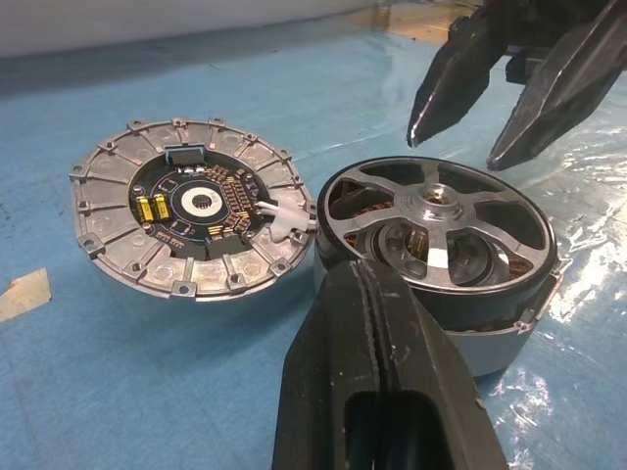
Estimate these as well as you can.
Query: Is it the case that point <159, 357> is closer to the camera than the motor housing at <496, 345>? (yes/no)
Result: No
Query: Along the viewing direction, how far away is the spoked rotor at <433, 209>?
Result: 5.4 inches
Query: Please tell me the depth of point <530, 107> as seen from the camera.
Result: 4.5 inches
Query: How far away does point <582, 436> sit from the point where this was shot?
Result: 5.1 inches
Query: How far do you reckon point <159, 357> is from the spoked rotor at <433, 209>?
Result: 4.6 inches
Query: How far is the motor housing at <496, 345> to point <164, 349>?
Result: 4.8 inches
Query: What's the distance to point <164, 349> from the camera position?
Result: 5.9 inches
